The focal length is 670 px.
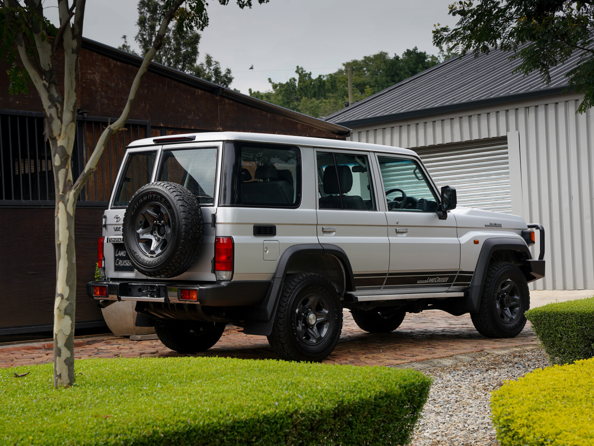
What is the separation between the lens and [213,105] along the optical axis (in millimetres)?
10506

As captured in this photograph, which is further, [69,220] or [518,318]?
[518,318]

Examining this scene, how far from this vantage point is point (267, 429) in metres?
2.81

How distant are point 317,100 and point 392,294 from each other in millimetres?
55497

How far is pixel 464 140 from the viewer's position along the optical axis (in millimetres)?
14204

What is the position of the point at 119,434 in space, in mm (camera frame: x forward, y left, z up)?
(2550, 673, -800)

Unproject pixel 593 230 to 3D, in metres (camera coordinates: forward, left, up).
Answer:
(12.27, -5.42, -0.14)

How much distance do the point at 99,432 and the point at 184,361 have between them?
1835 millimetres

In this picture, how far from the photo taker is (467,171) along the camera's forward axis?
47.3ft

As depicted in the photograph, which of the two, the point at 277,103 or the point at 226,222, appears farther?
the point at 277,103

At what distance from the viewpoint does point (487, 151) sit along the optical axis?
46.1ft

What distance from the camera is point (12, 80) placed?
15.6 ft

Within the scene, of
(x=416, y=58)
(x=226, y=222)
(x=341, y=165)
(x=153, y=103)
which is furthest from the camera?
(x=416, y=58)

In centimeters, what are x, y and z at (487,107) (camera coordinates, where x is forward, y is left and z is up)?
(1374, -391, 237)

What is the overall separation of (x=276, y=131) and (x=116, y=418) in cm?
885

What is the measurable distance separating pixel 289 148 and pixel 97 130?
391cm

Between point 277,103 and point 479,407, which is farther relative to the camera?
point 277,103

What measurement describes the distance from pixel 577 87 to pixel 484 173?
24.6 feet

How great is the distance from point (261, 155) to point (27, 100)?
159 inches

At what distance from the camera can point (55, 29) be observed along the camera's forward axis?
489 cm

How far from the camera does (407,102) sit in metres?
16.1

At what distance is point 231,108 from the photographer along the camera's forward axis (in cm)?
1069

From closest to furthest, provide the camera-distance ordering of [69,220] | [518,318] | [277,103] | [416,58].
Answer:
[69,220] < [518,318] < [416,58] < [277,103]
